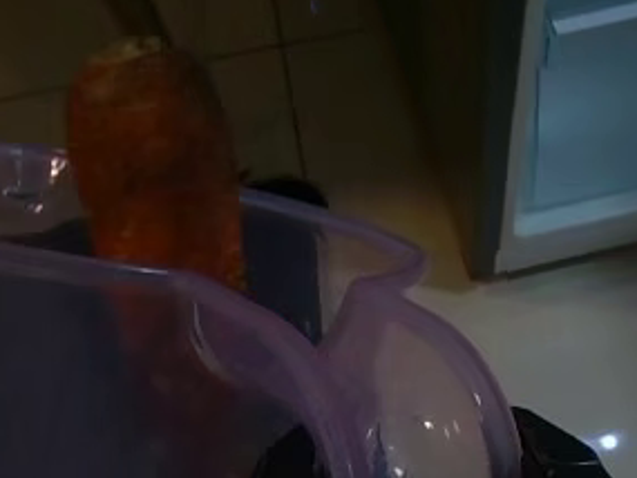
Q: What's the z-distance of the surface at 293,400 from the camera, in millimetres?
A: Around 102 millimetres.
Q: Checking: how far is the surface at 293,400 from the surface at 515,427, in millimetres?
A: Roughly 25 millimetres.
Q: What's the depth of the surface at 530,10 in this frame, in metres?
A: 0.560 metres, roughly.
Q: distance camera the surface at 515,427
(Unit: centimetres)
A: That's 9.3 centimetres.
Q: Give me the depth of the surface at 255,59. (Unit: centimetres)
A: It's about 100.1 centimetres away.
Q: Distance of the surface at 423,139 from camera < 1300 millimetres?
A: yes
